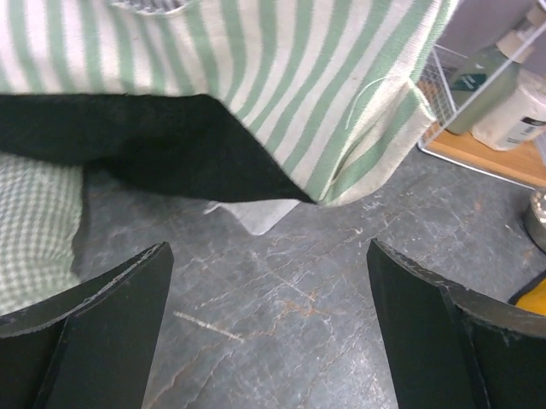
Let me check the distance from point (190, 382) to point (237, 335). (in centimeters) 5.6
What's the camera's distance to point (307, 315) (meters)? 0.374
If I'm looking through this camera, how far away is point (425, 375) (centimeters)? 9.4
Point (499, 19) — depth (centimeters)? 73.4
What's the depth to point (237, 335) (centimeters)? 33.9
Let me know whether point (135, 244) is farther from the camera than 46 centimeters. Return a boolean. false
